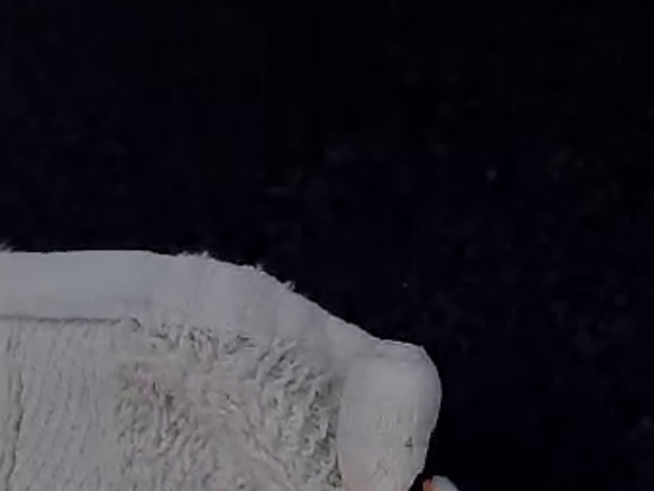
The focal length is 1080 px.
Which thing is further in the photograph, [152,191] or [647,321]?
[152,191]

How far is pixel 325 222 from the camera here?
152mm

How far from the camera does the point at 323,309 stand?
0.145 meters

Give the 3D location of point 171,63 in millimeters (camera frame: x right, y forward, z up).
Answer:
(-26, 172, 30)

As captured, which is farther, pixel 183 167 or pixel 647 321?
pixel 183 167

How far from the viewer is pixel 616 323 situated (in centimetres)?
13.4

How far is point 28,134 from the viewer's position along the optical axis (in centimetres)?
17.5

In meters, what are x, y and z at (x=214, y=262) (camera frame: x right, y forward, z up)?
(-0.016, 0.152, -0.002)

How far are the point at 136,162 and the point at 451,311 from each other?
2.23 inches

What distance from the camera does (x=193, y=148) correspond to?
16.3 cm

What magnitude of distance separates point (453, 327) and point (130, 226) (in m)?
0.052

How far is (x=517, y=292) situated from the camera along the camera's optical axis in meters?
0.140

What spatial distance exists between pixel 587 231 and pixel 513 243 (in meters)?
0.010

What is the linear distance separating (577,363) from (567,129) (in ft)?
0.113

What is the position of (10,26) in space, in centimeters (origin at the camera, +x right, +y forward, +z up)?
(-5.9, 18.8, 4.2)

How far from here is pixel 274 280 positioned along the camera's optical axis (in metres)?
0.149

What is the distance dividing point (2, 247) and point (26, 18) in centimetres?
4.9

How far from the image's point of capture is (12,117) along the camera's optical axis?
17.8 cm

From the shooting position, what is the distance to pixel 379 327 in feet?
0.468

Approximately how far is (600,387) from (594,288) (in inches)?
0.53
